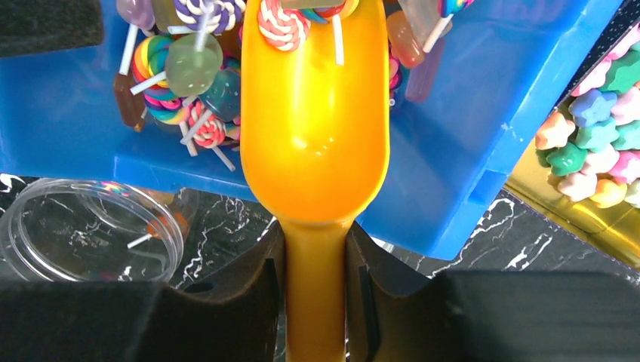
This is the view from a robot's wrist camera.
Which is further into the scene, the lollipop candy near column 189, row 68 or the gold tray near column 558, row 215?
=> gold tray
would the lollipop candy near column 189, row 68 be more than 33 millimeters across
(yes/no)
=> no
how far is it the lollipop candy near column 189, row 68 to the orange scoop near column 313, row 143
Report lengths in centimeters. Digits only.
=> 6.2
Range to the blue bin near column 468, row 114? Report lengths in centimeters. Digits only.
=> 11.1
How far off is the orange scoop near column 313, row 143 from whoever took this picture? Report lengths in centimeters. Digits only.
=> 15.4
